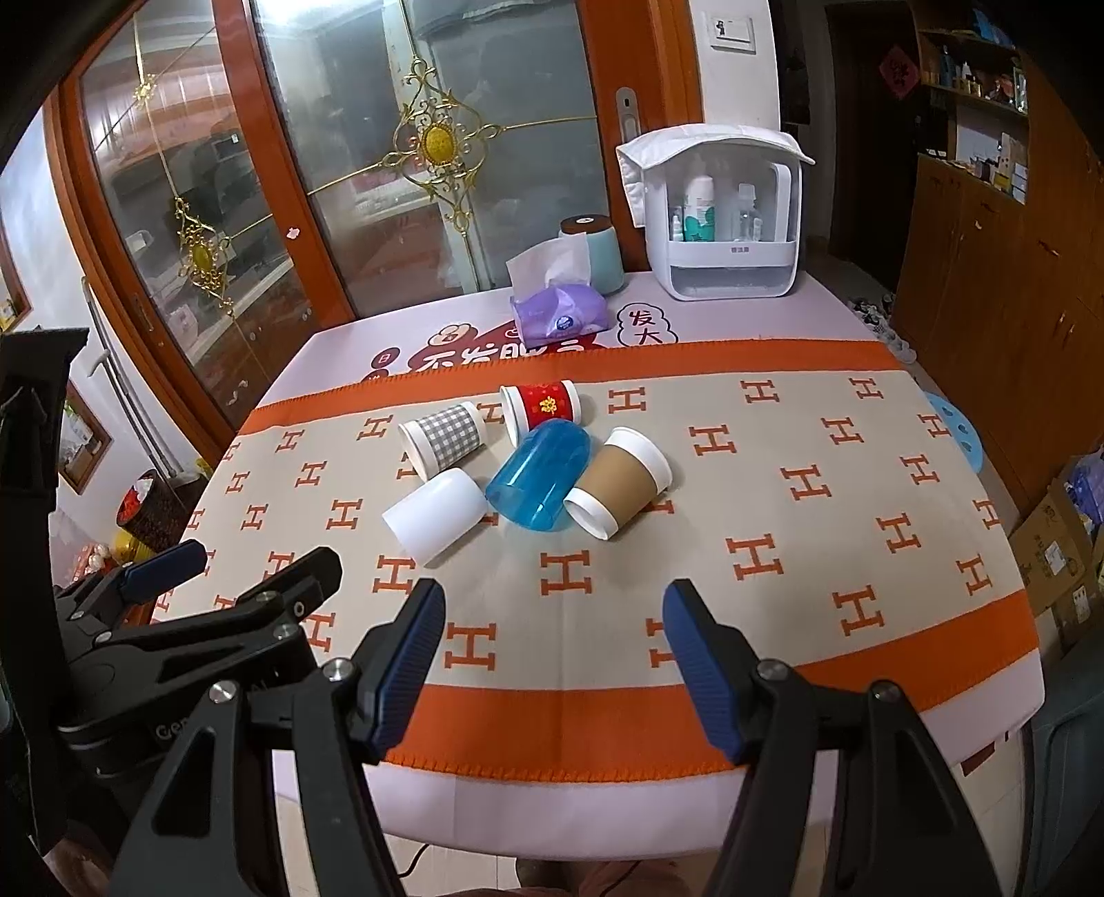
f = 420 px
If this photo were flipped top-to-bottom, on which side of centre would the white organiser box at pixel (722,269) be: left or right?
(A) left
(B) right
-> (B)
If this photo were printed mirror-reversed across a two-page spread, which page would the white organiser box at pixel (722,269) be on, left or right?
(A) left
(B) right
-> (A)
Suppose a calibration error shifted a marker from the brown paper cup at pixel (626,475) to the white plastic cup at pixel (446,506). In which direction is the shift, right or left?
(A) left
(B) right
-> (A)
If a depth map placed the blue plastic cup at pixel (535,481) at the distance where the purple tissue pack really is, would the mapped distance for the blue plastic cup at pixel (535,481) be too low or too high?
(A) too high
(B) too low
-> (A)
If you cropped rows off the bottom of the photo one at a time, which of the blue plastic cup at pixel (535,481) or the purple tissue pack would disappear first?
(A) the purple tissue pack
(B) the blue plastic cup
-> (B)
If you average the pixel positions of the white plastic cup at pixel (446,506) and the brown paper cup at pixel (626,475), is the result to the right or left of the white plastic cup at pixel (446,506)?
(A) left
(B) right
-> (B)
